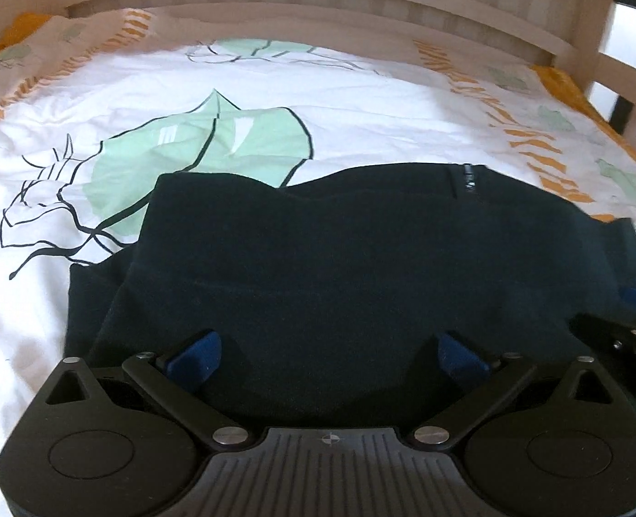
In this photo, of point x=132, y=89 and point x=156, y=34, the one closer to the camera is point x=132, y=89.
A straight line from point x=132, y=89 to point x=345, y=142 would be 31 cm long.
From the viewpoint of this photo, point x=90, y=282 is 14 cm away.
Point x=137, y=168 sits 25 cm from the camera.
